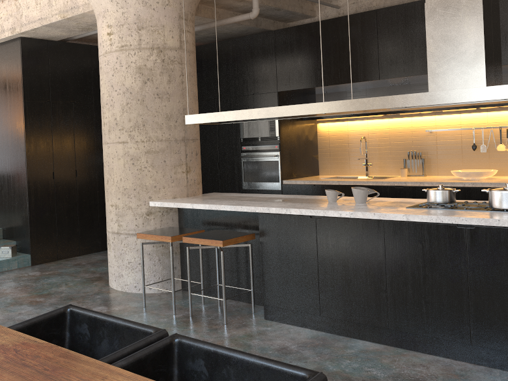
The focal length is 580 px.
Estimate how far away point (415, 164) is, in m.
7.521
